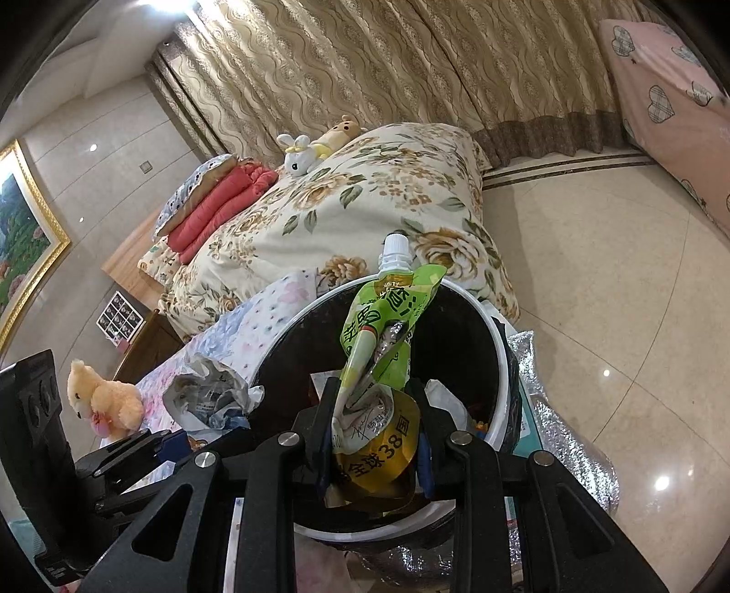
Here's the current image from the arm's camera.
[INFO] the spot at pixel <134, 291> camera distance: 116.3 cm
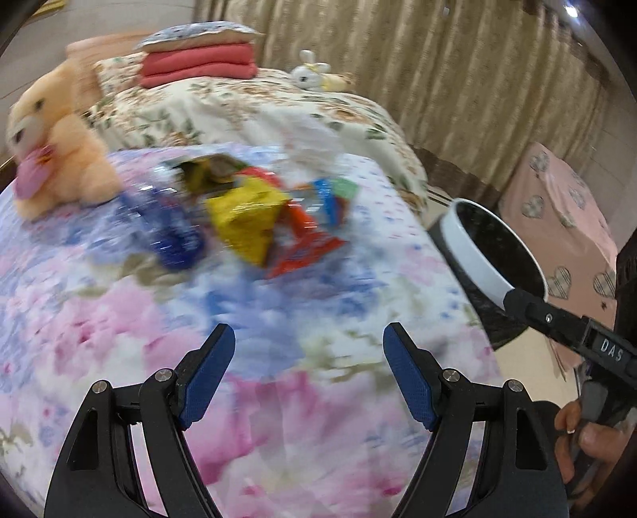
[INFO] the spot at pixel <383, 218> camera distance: 29.1 cm
